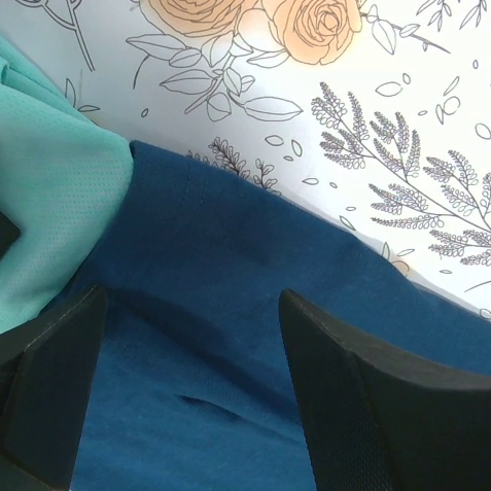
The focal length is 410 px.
1. Imagine someone sliding the teal shirt at <58, 172> over to the navy cloth at <193, 408>. Right or left, in the image?
Right.
2. Picture-wise, does getting the navy cloth at <193, 408> to the teal shirt at <58, 172> require moving it down or up?
Up.
3. Answer farther or closer: relative to the camera, which way must the teal shirt at <58, 172> move to reach the navy cloth at <193, 408>?
Farther.
